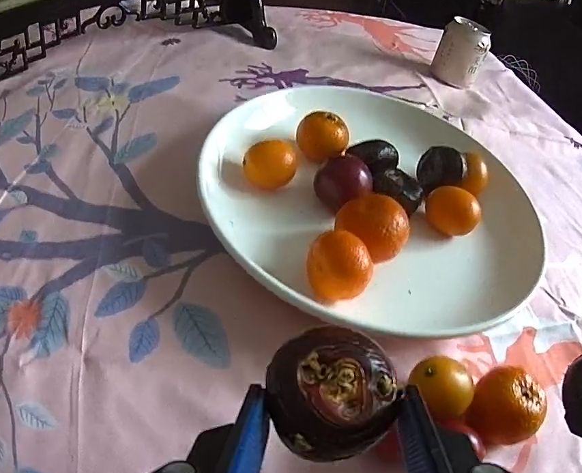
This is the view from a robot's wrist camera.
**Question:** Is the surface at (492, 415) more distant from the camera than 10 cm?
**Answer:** yes

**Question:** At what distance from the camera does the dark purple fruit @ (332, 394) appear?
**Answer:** approximately 10.8 cm

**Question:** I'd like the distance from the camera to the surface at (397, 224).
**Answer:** approximately 24.4 cm

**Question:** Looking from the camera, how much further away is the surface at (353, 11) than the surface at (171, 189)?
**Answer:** approximately 81.2 cm

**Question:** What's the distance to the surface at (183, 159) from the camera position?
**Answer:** approximately 31.7 cm

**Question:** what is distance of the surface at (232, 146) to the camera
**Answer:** approximately 30.1 cm

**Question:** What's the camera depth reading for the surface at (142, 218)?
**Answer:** approximately 27.2 cm

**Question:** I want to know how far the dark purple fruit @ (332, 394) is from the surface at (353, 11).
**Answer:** approximately 123.7 cm

